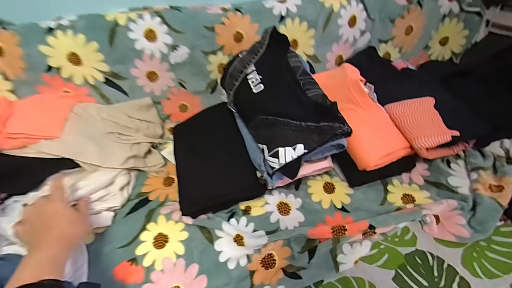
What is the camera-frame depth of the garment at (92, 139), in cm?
57.5
